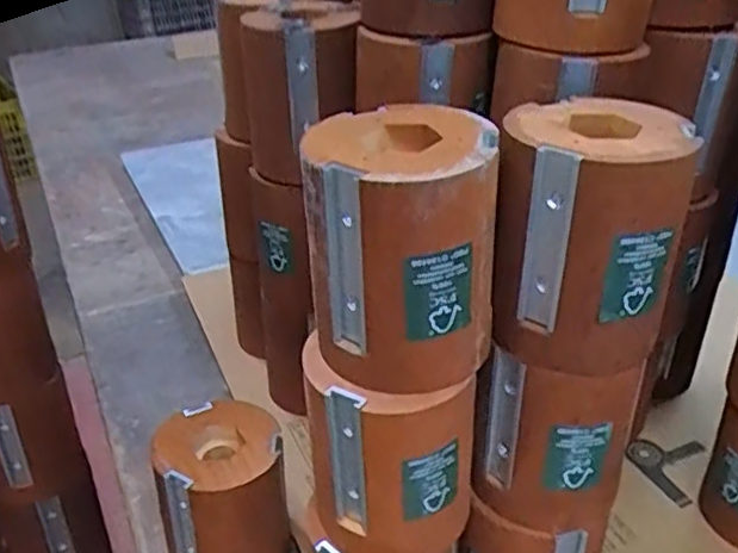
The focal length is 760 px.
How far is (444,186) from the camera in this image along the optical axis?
0.904 ft

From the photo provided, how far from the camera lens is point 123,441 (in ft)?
1.944

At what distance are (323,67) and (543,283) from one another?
8.88 inches

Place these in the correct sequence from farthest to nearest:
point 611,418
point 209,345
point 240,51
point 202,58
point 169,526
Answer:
point 202,58
point 209,345
point 240,51
point 169,526
point 611,418

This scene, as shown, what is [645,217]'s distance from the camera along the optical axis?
0.298 m

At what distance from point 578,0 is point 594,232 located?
150mm

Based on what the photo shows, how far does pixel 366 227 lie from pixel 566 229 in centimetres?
8.3

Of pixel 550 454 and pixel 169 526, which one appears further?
pixel 169 526

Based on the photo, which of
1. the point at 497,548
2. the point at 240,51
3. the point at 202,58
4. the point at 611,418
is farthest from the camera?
the point at 202,58

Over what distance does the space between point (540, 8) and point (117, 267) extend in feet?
1.985

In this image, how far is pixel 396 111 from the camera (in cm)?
33.2

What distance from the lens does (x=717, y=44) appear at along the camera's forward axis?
434 millimetres

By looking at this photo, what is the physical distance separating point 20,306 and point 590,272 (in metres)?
0.392

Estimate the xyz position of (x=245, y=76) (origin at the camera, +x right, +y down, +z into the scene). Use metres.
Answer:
(-0.086, -0.139, 0.522)

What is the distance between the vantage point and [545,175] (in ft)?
0.997

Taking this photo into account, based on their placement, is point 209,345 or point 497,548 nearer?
point 497,548

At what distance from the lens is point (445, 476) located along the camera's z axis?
342 millimetres

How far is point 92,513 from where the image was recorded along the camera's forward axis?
625mm

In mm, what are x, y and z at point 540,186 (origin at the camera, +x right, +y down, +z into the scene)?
(69, -36, 307)

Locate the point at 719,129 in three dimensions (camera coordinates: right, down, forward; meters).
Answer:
(0.215, -0.091, 0.471)

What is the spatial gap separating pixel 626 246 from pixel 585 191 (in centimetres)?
2.9

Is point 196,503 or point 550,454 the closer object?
point 550,454

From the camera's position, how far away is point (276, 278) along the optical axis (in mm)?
546
